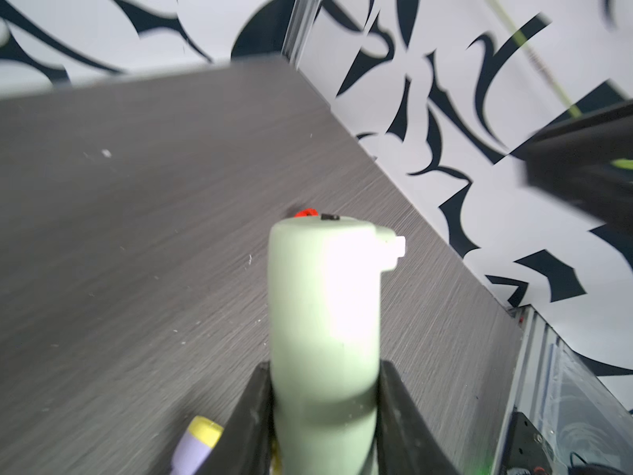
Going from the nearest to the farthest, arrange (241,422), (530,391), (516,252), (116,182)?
(241,422) < (116,182) < (530,391) < (516,252)

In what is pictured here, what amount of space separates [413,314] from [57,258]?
446 millimetres

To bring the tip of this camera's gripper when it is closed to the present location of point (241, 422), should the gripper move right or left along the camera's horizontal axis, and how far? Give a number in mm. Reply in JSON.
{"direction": "left", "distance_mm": 21}

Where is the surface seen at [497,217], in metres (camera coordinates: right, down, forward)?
(0.354, -0.037, 0.513)

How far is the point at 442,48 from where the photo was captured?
1.473ft

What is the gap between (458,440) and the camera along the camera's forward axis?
0.358 metres

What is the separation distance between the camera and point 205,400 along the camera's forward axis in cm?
26.6

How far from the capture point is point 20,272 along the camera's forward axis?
25.1 cm

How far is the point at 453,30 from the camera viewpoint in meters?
0.427

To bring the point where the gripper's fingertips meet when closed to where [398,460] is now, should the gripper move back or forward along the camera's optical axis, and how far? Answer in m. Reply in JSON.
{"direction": "back", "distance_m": 0.028}

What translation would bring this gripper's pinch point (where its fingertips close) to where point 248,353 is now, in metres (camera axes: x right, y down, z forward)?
(-0.076, 0.072, 0.202)

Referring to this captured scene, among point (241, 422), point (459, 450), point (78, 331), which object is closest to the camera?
point (241, 422)

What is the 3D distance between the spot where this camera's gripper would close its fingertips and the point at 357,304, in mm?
39

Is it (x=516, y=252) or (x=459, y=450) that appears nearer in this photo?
(x=459, y=450)

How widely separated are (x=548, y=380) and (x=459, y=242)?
273 millimetres

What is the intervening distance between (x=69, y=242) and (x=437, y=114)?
584 mm

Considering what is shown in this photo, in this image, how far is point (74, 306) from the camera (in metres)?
0.256

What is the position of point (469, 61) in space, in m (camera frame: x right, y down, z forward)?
(0.257, -0.277, 0.434)

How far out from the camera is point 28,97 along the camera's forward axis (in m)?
0.323

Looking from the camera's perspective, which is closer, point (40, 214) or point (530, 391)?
point (40, 214)

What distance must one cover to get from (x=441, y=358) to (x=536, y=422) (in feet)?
0.607

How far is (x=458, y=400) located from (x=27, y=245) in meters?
0.542

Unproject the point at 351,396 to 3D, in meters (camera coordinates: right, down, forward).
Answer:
(0.010, 0.041, 0.075)

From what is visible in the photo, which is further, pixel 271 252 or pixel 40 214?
pixel 40 214

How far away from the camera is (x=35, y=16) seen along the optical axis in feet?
0.996

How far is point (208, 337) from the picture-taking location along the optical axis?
290 mm

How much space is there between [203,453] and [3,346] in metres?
0.187
